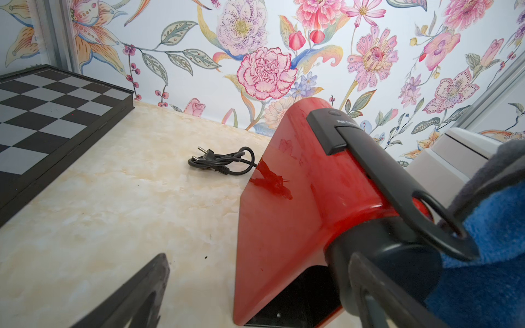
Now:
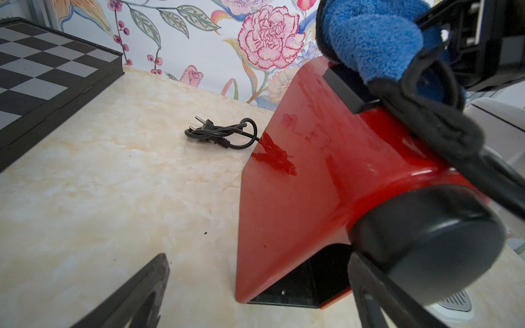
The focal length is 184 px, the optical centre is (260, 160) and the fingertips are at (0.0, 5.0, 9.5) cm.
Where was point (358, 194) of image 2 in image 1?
[332, 221]
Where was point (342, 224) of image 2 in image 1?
[320, 246]
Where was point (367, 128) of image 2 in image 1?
[337, 167]
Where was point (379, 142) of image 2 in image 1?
[346, 179]
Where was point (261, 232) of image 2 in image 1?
[257, 256]
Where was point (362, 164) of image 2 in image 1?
[335, 196]
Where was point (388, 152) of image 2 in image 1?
[352, 187]
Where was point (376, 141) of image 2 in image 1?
[344, 178]
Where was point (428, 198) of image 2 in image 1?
[378, 228]
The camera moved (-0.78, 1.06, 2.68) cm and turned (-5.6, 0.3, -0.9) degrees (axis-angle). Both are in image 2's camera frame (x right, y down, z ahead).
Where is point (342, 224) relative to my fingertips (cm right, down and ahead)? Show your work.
Same point in image 1: (320, 246)
Lens distortion: small
Without the rotation = (320, 246) rotated by (5.6, -0.3, 0.9) degrees = (315, 226)
Shift in x = 315 - 342 = -27 px
Pixels from centre = 315 - 260 = 55 px
Depth = (focal length × move right - pixels from centre × move ahead) / shift = (184 × (-0.78) - 55 × 2.68) / (-27) = (-143.52 - 147.4) / (-27) = -290.92 / (-27) = 10.8 cm
Right of the camera ≈ 4.8 cm
Down from the camera ≈ 3.5 cm
Offset = (right, down, depth) - fingertips = (4.8, 3.5, 10.8) - (0.0, 5.0, 9.5) = (4.8, -1.5, 1.3) cm
If I closed now, would that point be between the fingertips? no
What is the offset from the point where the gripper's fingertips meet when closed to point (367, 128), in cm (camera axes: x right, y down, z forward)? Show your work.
Same point in image 1: (337, 167)
Lens distortion: small
Without the rotation = (337, 167) rotated by (5.6, -0.3, 0.9) degrees = (336, 150)
Shift in x = 336 - 367 = -31 px
Pixels from centre = 336 - 260 = 76 px
Depth = (focal length × move right - pixels from centre × move ahead) / shift = (184 × (-0.78) - 76 × 2.68) / (-31) = (-143.52 - 203.68) / (-31) = -347.2 / (-31) = 11.2 cm
Right of the camera = (x - centre x) × depth / focal length = (367 - 260) × 11.2 / 184 = 6.5 cm
Down from the camera = (y - centre y) × depth / focal length = (128 - 160) × 11.2 / 184 = -1.9 cm
Offset = (right, down, depth) - fingertips = (6.5, -1.9, 11.2) - (0.0, 5.0, 9.5) = (6.5, -6.9, 1.7) cm
If I closed now, would that point be between the fingertips? no
